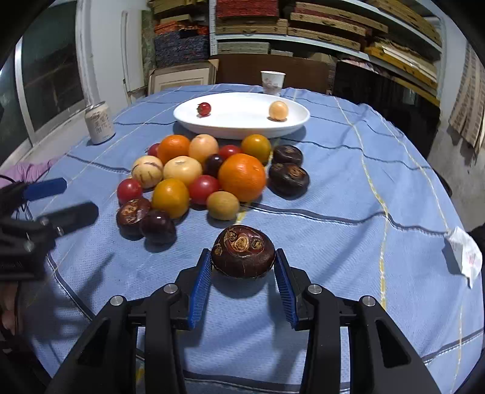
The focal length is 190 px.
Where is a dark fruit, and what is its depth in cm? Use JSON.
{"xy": [243, 252], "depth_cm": 10.9}
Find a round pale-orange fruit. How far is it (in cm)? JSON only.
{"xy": [241, 175], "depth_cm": 16.6}
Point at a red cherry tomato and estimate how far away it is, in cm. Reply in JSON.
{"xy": [204, 185], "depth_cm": 17.5}
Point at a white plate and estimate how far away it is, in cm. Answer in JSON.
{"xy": [238, 115], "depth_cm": 35.2}
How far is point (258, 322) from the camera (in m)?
0.11
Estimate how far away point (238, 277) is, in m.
0.11
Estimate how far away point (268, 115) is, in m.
0.35
